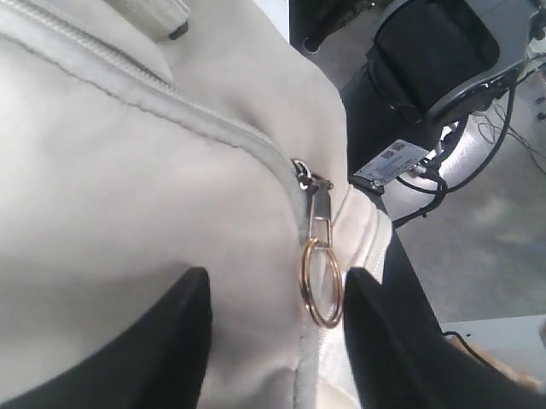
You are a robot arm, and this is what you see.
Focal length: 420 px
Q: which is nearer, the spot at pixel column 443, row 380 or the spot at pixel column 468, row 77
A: spot at pixel column 443, row 380
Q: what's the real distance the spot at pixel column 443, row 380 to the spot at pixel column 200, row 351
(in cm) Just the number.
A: 6.3
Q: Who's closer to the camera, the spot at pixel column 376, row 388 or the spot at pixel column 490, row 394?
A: spot at pixel column 490, row 394
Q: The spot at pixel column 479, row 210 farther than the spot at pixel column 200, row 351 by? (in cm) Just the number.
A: 232.0
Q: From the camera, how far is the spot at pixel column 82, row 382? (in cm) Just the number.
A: 6.6
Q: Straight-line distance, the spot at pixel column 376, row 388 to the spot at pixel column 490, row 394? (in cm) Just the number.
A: 4.6
